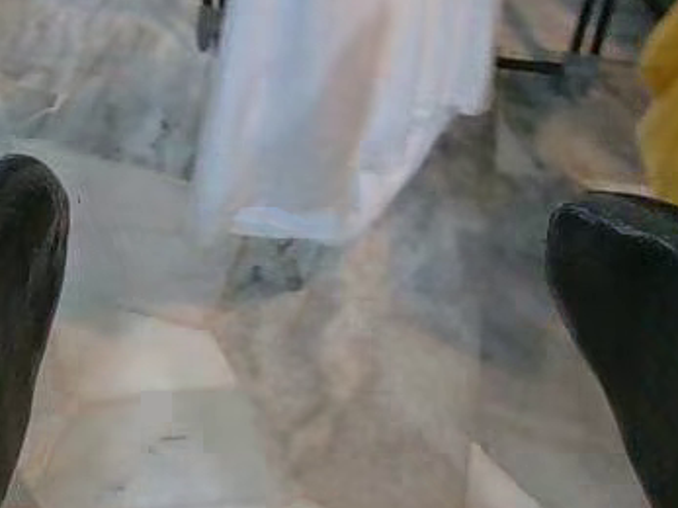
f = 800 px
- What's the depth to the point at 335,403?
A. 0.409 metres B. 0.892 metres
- B. 0.892 metres
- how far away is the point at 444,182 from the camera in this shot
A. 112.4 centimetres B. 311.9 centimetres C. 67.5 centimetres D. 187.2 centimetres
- A. 112.4 centimetres
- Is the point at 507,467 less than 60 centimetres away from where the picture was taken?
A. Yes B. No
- B. No
